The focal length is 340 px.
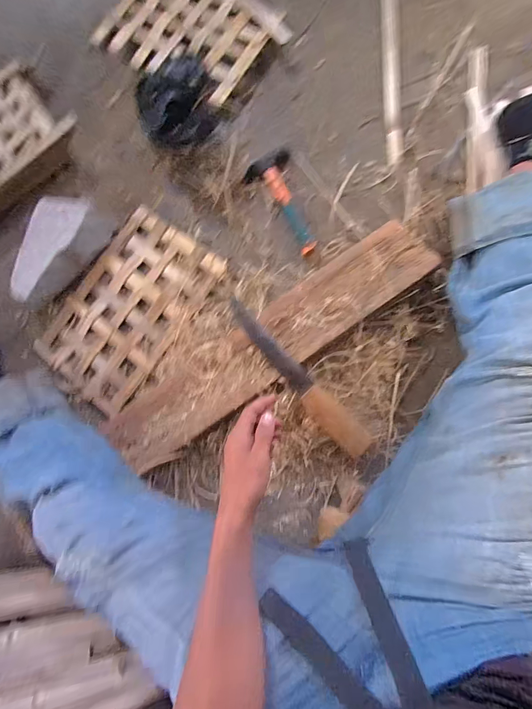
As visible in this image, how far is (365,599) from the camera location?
0.347 m

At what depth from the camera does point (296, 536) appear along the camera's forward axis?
0.582 m

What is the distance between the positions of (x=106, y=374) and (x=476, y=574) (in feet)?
2.028

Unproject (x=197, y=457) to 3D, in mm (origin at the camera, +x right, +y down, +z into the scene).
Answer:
(-120, 182, 605)

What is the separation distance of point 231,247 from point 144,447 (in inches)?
15.49

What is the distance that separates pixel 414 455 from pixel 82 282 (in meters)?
0.649

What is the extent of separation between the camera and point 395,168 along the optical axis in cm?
63.3

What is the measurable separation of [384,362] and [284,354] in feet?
0.566

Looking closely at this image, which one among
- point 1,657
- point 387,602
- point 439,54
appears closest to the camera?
point 387,602

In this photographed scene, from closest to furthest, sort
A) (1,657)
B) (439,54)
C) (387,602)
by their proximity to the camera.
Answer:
(387,602), (1,657), (439,54)

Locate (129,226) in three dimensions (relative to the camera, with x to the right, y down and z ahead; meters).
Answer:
(-0.266, -0.250, 0.672)

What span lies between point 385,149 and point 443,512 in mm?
614

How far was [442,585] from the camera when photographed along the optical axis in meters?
0.344

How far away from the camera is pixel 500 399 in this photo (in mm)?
404

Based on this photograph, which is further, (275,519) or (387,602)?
(275,519)

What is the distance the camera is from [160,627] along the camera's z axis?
37.3 cm

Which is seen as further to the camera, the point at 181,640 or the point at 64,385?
the point at 64,385

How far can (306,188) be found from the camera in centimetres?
64.5

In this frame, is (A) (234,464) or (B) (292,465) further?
(B) (292,465)

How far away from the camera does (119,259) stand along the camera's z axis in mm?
668

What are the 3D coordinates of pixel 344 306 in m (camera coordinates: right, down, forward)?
(0.130, -0.079, 0.570)

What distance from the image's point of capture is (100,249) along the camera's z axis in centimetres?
67.1

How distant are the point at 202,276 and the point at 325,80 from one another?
459 millimetres
